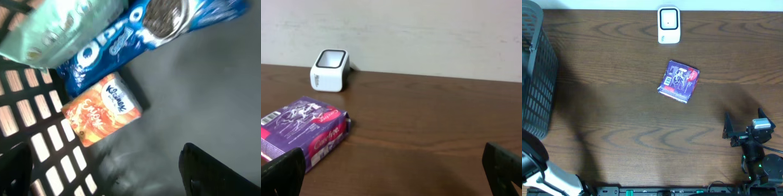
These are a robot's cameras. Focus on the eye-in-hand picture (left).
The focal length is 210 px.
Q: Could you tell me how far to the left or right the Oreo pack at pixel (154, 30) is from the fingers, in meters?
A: Roughly 0.047 m to the right for the Oreo pack at pixel (154, 30).
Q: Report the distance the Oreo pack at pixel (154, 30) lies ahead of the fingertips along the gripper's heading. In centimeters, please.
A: Around 12.1 cm forward.
